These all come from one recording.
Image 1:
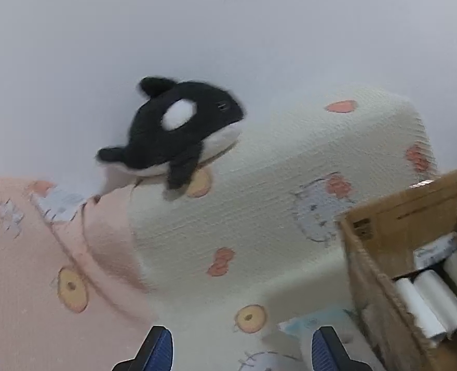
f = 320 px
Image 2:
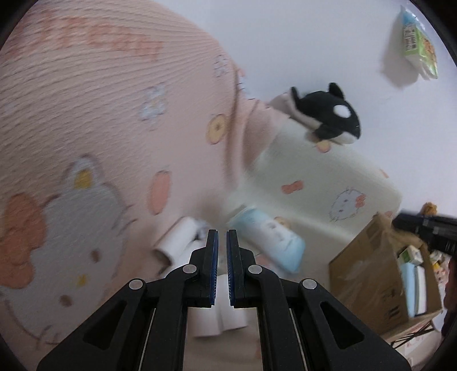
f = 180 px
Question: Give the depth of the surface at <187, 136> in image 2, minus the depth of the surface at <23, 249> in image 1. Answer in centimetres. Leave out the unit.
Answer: -10.8

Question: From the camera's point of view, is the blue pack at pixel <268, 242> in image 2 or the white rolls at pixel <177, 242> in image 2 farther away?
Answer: blue pack

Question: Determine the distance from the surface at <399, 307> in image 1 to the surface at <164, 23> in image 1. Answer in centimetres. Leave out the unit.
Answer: 50.5

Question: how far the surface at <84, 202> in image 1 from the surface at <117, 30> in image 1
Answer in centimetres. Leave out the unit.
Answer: 28.8

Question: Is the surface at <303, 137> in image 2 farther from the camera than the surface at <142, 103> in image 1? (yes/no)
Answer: no

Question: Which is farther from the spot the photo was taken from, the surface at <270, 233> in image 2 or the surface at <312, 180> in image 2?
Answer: surface at <312, 180> in image 2

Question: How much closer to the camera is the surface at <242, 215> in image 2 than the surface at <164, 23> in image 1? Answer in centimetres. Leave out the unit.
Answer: 7.3

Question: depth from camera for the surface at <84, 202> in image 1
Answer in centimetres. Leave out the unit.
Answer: 50.0

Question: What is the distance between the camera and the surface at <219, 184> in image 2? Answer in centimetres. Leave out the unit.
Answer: 43.6

